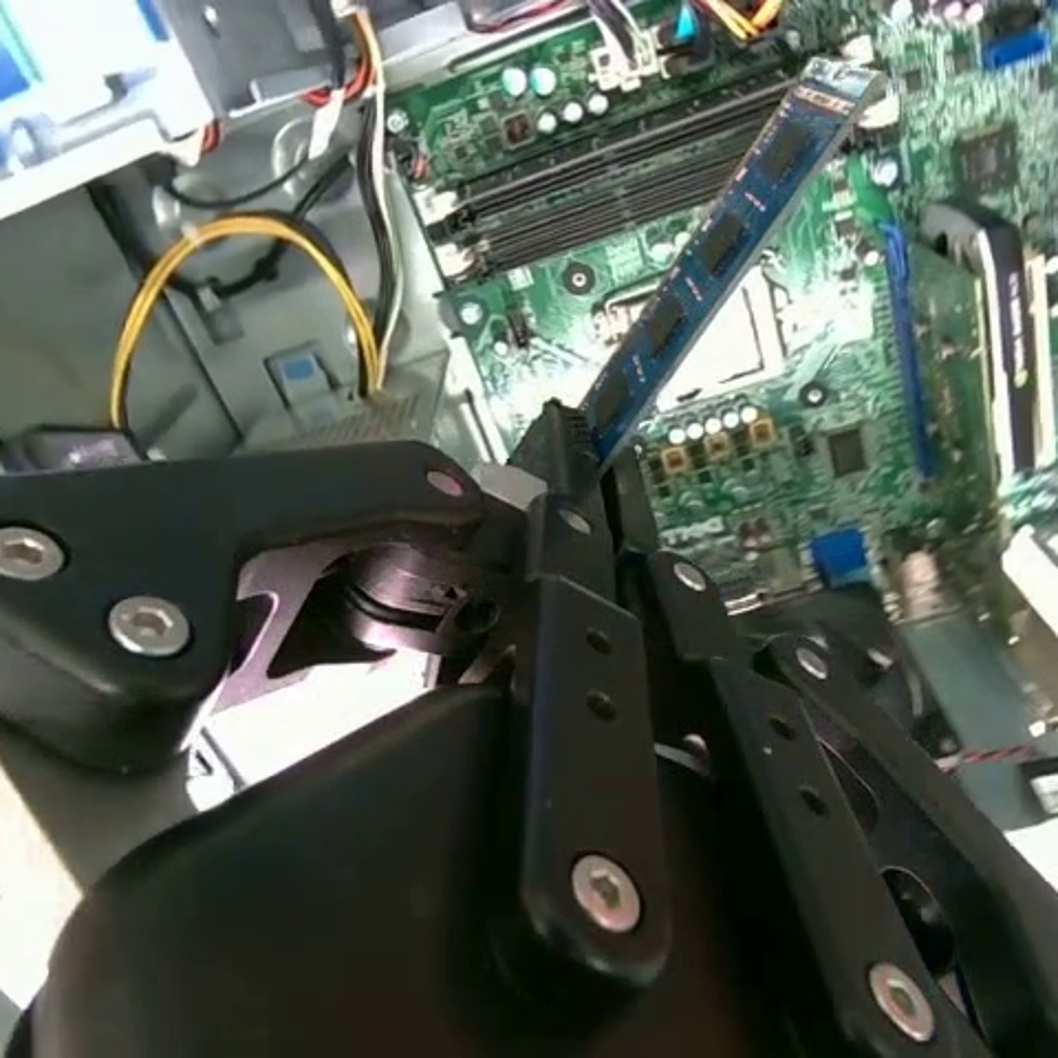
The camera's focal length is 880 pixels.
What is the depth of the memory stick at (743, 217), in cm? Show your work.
Physical size ≈ 7.2 cm
Edge pixels: (590, 427), (854, 65)
Size in pixels = √((854 - 590)² + (427 - 65)²) = 448 px
Distance = focal length · physical size / size in pixels = 880 · 7.2 / 448 = 14.1 cm
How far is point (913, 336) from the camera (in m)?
0.319
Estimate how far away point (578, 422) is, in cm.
15.8
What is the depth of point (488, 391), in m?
0.352
